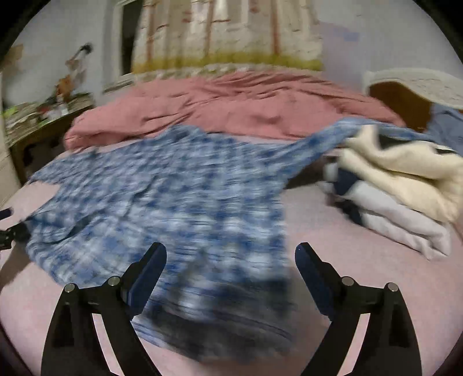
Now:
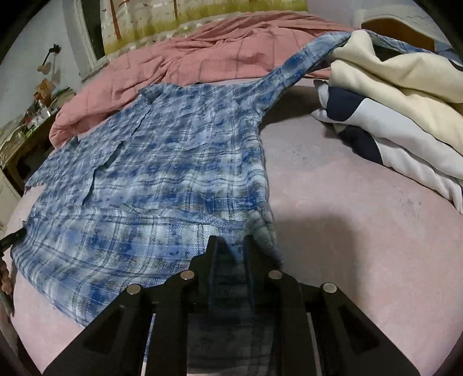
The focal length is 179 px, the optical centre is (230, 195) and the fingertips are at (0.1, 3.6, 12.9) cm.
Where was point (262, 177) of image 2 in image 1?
[285, 231]
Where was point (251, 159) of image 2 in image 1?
[277, 218]
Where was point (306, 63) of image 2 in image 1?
[324, 146]
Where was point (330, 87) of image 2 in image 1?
[337, 168]
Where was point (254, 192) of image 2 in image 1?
[278, 242]
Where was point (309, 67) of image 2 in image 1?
[326, 150]
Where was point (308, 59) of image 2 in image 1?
[326, 143]
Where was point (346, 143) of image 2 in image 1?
[342, 210]
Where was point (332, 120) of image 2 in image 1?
[335, 193]
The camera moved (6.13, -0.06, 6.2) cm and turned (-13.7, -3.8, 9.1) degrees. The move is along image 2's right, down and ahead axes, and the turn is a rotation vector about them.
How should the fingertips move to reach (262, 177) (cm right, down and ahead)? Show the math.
Same point in image 1: (285, 231)
Lens distortion: too large to triangulate
Depth ≈ 15.1 cm
Right of the camera = (x - centre x) · depth / focal length = (262 - 230) · 15.1 / 179 = 2.7 cm
Down from the camera = (y - centre y) · depth / focal length = (177 - 195) · 15.1 / 179 = -1.5 cm
Offset = (right, down, depth) - fingertips = (2.7, -1.5, 15.1) - (0.1, 3.6, 12.9) = (2.6, -5.1, 2.2) cm
Between the fingers? no
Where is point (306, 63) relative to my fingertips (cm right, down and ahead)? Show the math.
Same point in image 1: (324, 146)
Lens distortion: too large to triangulate
Depth ≈ 16.8 cm
Right of the camera ≈ 9.7 cm
Down from the camera ≈ -17.1 cm
Offset = (right, down, depth) - fingertips = (9.7, -17.1, 16.8) - (0.1, 3.6, 12.9) = (9.6, -20.7, 3.9) cm
Between the fingers? no
